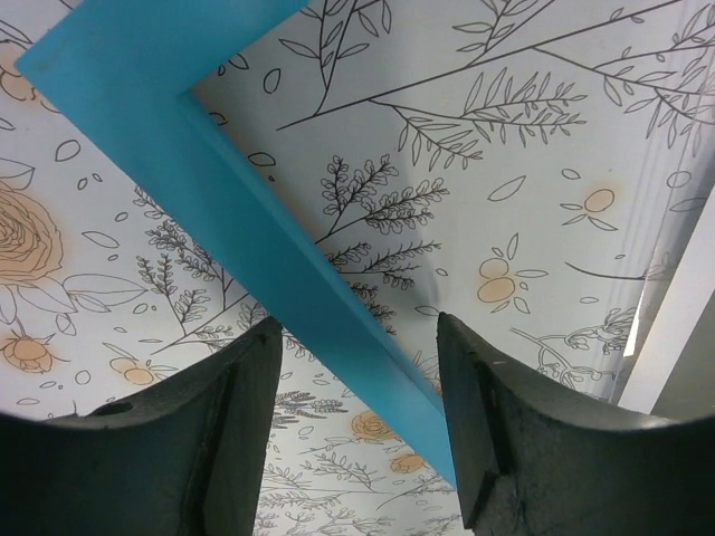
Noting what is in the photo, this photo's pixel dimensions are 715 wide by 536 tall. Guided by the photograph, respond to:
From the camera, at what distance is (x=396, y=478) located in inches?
9.11

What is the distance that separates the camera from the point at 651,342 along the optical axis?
0.563 ft

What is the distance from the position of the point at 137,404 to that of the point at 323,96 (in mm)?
79

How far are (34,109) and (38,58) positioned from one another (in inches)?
0.83

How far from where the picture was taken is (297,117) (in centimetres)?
11.0

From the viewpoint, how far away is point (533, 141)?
0.117 metres

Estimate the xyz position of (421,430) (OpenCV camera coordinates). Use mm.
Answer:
(23, 65, 175)

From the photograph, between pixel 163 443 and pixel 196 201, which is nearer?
pixel 163 443

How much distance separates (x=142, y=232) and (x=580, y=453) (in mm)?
124

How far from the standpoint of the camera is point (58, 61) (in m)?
0.090

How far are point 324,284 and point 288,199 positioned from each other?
2.6cm

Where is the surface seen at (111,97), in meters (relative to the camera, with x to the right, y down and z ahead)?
(-0.055, -0.037, 0.094)

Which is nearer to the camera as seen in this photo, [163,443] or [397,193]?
[163,443]

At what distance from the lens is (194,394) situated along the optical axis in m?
0.081

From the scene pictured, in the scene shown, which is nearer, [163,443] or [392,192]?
[163,443]

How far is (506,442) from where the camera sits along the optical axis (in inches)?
3.14

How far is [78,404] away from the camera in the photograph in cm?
17.9

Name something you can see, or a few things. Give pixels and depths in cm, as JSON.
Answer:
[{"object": "frame bar", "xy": [279, 235], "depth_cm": 11.7}]
